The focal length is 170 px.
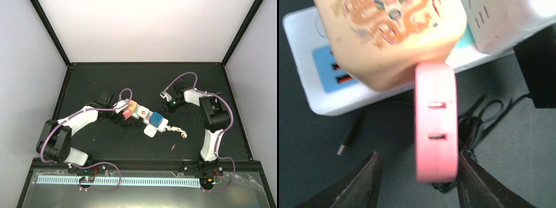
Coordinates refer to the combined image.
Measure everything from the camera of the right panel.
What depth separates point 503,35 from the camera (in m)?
0.092

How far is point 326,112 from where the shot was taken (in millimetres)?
118

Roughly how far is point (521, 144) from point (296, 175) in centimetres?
19.8

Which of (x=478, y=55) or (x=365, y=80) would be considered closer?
(x=365, y=80)

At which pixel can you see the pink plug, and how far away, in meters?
(435, 125), 0.072 meters

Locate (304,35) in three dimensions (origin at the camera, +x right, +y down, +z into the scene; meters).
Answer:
(-0.082, -0.050, 0.120)

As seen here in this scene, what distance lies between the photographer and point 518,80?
0.516 ft

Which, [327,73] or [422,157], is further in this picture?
[327,73]

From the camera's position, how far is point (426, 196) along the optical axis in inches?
5.72

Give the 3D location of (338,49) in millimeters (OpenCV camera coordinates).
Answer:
(-31, -22, 66)

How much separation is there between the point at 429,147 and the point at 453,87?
0.091 feet

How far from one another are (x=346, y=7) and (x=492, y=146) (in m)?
0.148

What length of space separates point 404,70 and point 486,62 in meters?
0.103

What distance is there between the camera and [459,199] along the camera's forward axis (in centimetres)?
8.0

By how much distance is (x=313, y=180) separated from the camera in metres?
0.142

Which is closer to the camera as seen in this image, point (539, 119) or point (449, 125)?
point (449, 125)

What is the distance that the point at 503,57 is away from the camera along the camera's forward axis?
0.158 metres

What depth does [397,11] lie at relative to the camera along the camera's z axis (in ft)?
0.223
